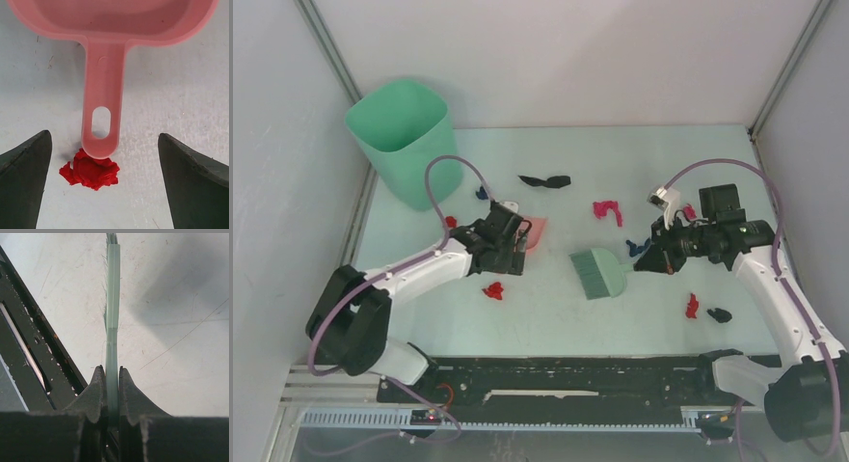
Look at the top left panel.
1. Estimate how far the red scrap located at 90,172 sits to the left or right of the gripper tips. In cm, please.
left 1.2
